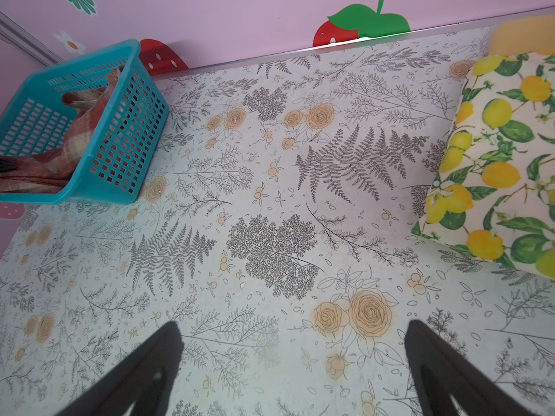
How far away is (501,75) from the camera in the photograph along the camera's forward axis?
0.612ft

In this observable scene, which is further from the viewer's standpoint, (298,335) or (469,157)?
(298,335)

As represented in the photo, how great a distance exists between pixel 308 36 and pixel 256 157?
221 mm

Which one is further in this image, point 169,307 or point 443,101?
point 169,307

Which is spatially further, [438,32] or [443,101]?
[438,32]

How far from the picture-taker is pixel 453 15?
0.30 meters

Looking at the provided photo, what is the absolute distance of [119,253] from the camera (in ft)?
1.28

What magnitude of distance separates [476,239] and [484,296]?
0.05 m

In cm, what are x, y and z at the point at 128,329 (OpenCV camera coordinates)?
(-19.9, 15.3, 33.3)

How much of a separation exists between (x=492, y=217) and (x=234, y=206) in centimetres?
27.7

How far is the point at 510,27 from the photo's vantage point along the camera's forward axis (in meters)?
0.23

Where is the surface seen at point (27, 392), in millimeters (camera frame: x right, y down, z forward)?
(-358, 249, 368)

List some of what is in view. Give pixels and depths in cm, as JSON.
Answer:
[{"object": "mustard-yellow skirt", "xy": [548, 32], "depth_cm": 21.4}, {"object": "lemon-print skirt", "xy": [541, 172], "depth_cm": 16.4}]

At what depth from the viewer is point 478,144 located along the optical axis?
0.607 feet

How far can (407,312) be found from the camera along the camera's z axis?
210mm

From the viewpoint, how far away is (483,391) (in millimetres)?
58

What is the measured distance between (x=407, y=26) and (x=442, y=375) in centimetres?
42.0

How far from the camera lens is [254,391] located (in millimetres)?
243
